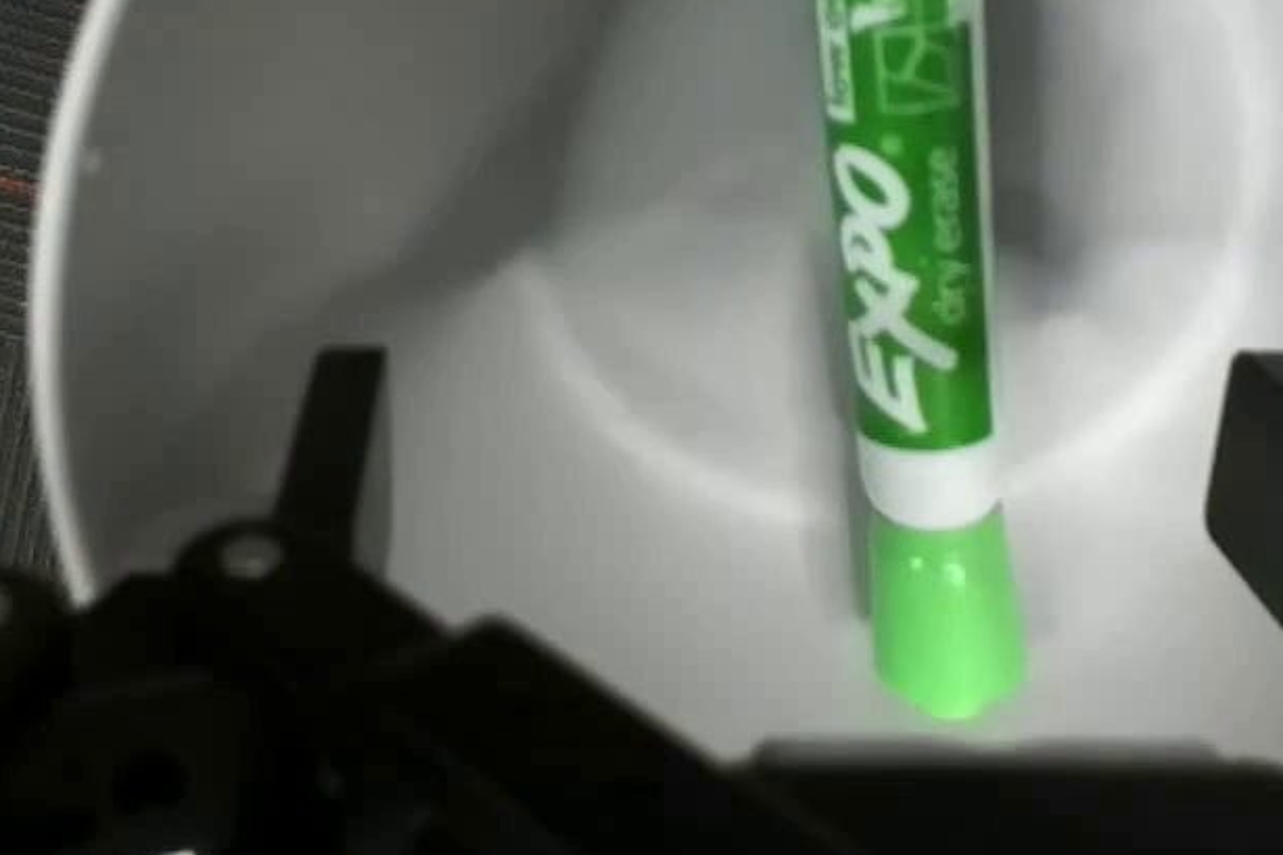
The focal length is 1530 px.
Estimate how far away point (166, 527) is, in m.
0.15
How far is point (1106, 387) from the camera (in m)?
0.20
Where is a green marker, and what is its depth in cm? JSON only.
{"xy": [926, 251], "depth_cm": 16.6}
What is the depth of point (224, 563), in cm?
11.3
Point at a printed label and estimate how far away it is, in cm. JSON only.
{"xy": [897, 136], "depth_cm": 16.3}
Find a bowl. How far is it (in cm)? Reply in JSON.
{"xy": [312, 107], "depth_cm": 15.5}
